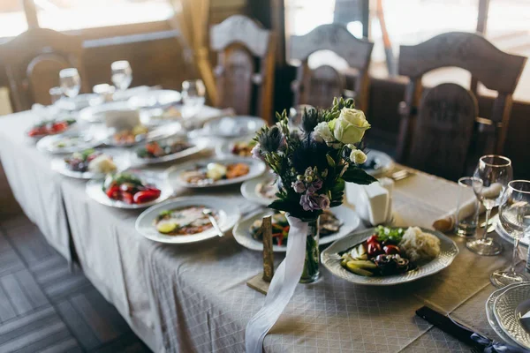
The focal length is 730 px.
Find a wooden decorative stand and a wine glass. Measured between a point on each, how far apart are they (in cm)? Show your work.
Wooden decorative stand: at (268, 259), depth ≈ 143.9 cm
Wine glass: at (490, 197), depth ≈ 148.9 cm
Difference across the image ≈ 46.9 cm
Depth difference = 148.9 − 143.9 = 5.0 cm
Total distance = √(difference across the image² + depth difference²) = √(46.9² + 5.0²) = 47.2 cm
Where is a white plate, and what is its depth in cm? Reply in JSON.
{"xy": [386, 281], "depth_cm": 136.9}
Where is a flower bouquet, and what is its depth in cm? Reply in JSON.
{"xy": [314, 165], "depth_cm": 130.6}
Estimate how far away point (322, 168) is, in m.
1.31
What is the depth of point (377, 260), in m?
1.40
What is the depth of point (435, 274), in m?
1.43
